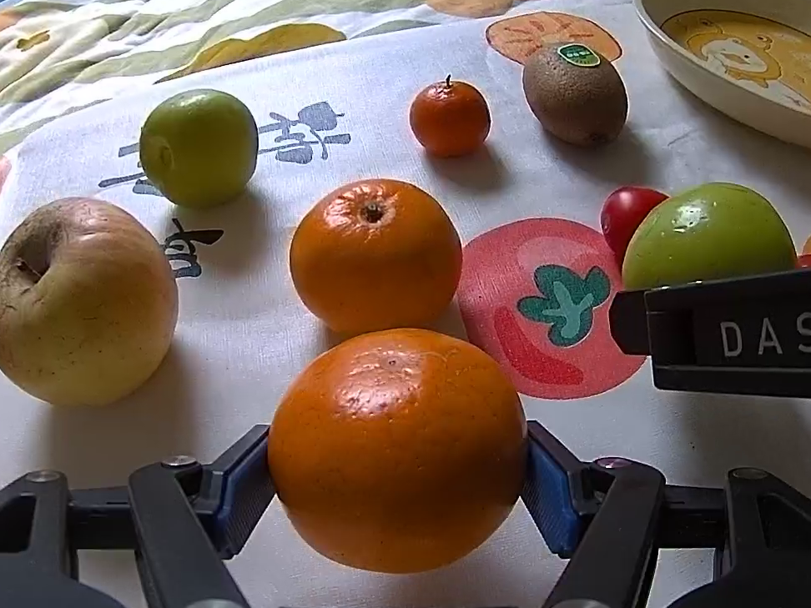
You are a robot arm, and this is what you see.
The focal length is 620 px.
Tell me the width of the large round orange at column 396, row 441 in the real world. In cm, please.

5.3 cm

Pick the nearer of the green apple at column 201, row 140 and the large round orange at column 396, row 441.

the large round orange

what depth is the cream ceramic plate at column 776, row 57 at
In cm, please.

33.0 cm

